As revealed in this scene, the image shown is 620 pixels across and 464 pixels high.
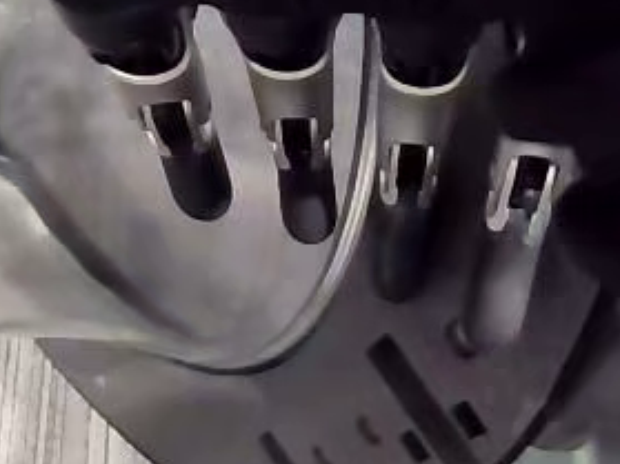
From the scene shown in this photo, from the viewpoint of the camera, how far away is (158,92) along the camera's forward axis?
0.141 m

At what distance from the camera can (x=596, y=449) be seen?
0.543 ft

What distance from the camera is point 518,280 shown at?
0.136 meters

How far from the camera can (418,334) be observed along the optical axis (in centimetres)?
16.7

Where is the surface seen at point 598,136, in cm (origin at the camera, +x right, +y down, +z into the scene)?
(2.6, -0.9, 5.9)

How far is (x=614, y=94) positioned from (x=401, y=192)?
85mm

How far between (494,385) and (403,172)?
7.1 centimetres

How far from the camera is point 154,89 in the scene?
0.460ft

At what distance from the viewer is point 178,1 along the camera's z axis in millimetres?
93

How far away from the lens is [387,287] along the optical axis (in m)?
0.166

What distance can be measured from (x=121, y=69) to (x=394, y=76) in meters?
0.049

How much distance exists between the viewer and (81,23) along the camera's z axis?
0.106 meters

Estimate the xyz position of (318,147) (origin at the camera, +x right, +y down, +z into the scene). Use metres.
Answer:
(0.002, -0.017, 0.148)

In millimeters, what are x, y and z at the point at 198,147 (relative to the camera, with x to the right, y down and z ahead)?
(-22, -17, 153)

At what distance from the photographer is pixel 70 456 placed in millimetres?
620
